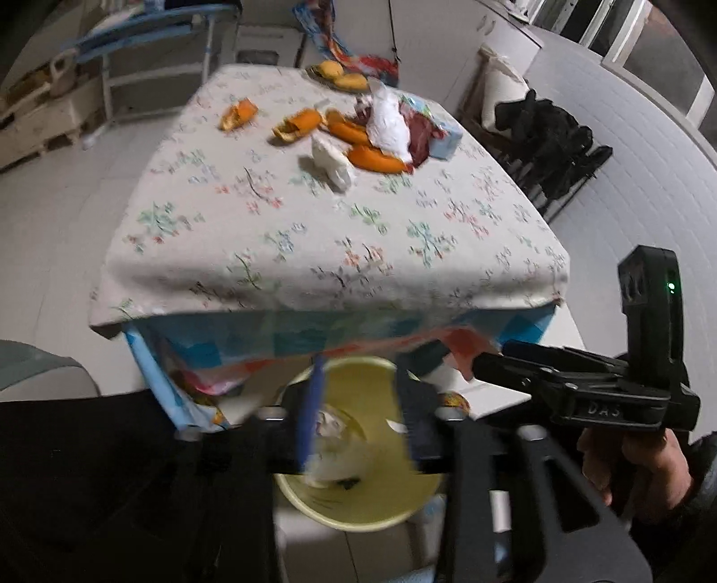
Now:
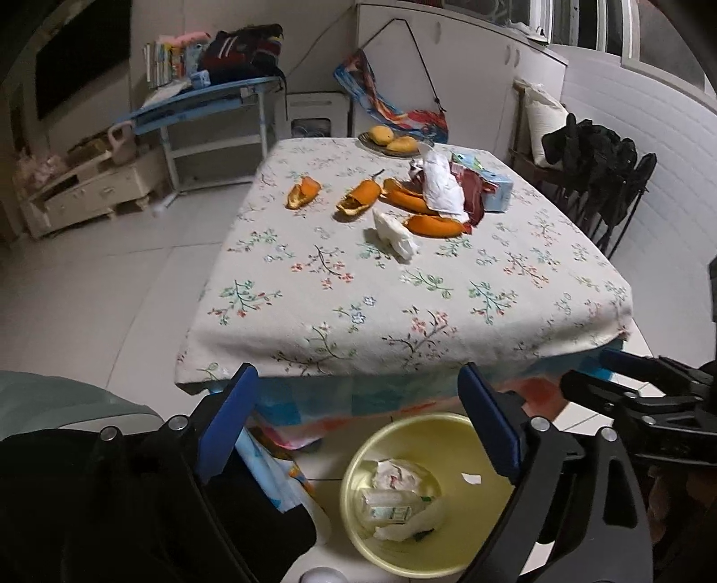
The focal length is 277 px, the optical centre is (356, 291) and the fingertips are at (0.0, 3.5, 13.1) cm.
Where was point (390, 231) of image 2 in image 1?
[328, 158]
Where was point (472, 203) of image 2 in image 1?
[417, 145]
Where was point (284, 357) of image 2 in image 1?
[202, 289]
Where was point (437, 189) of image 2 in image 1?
[383, 125]
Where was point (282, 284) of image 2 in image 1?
[204, 208]
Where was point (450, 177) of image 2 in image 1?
[398, 116]
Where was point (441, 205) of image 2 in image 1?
[385, 141]
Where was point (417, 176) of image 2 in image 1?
[363, 111]
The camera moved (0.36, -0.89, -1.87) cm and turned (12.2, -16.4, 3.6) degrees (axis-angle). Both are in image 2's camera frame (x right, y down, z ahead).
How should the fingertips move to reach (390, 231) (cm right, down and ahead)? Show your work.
Same point in image 1: (328, 158)
Lens distortion: too large to triangulate
Estimated depth ≈ 24.1 cm
Right of the camera ≈ 3.0 cm
Down from the camera ≈ -5.4 cm
From the fingertips = (right, down, depth) − fingertips = (3.0, -5.4, 24.1) − (0.0, 3.5, 13.1) = (3.0, -8.9, 11.0) cm
Between the fingers? no
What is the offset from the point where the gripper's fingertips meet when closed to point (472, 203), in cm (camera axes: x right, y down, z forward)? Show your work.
Same point in image 1: (417, 145)
Lens distortion: too large to triangulate
Estimated depth ≈ 30.0 cm
Right of the camera ≈ 13.8 cm
Down from the camera ≈ -10.6 cm
From the fingertips = (right, down, depth) − fingertips = (13.8, -10.6, 30.0) − (0.0, 3.5, 13.1) = (13.8, -14.1, 16.9) cm
Between the fingers? no
